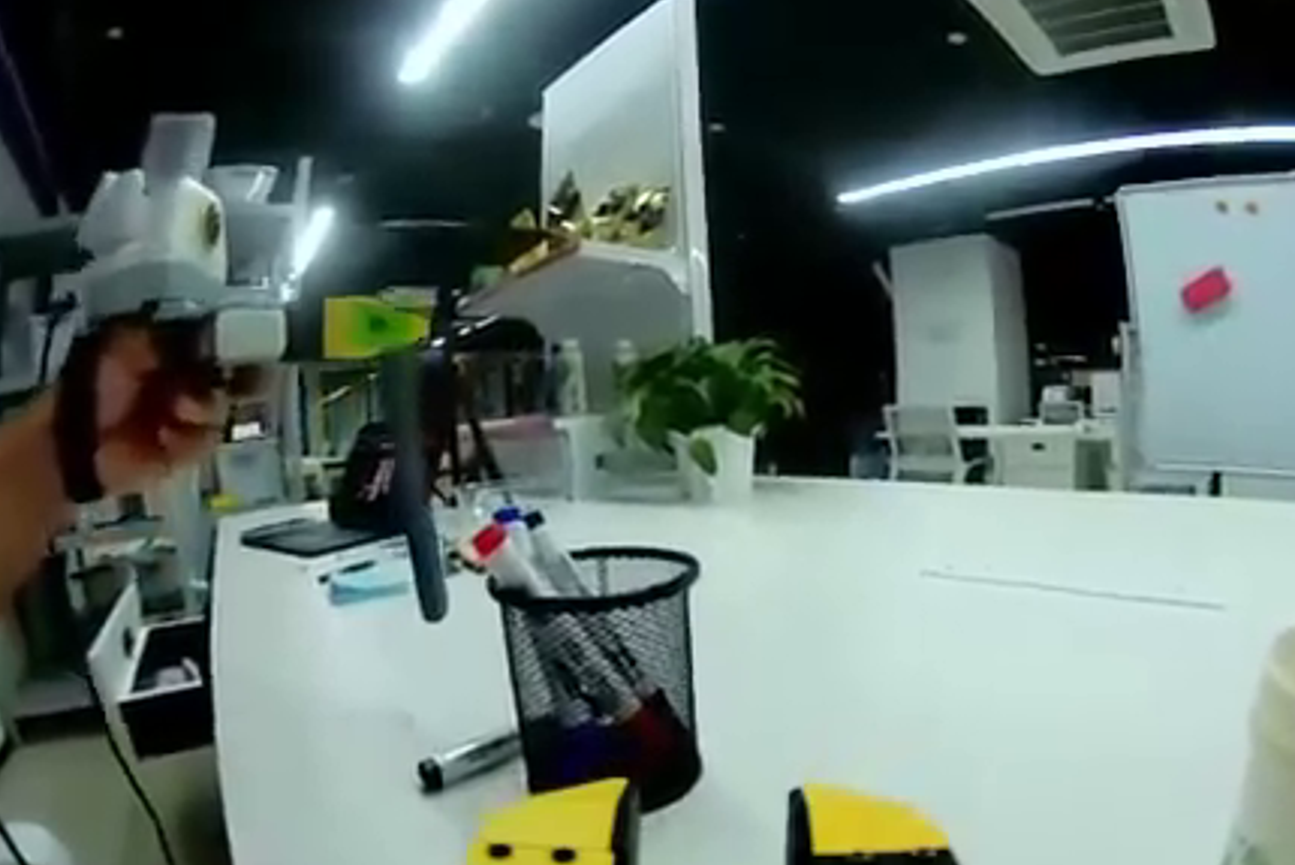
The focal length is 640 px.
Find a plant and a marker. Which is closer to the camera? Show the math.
Plant: pixel (700, 384), depth ~ 109.0 cm
Marker: pixel (492, 751), depth ~ 27.0 cm
Depths: 27.0 < 109.0
Answer: marker
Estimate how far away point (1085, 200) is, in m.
4.538
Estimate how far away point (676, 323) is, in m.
1.492
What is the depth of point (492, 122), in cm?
323.5
